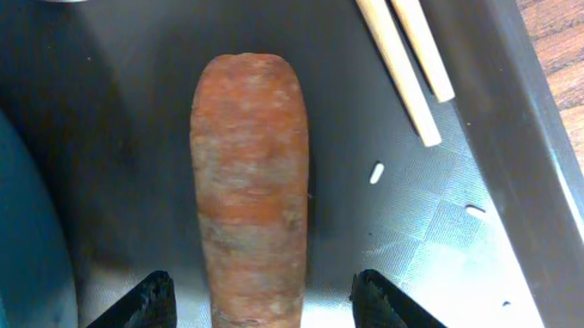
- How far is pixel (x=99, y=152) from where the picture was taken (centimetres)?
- approximately 10.7cm
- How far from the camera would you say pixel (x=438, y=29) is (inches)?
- approximately 3.8in
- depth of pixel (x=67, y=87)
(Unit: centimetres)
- approximately 10.4cm
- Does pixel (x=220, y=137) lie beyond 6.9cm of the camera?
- yes
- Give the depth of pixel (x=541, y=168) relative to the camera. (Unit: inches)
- approximately 3.8in
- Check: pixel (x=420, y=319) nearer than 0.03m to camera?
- no
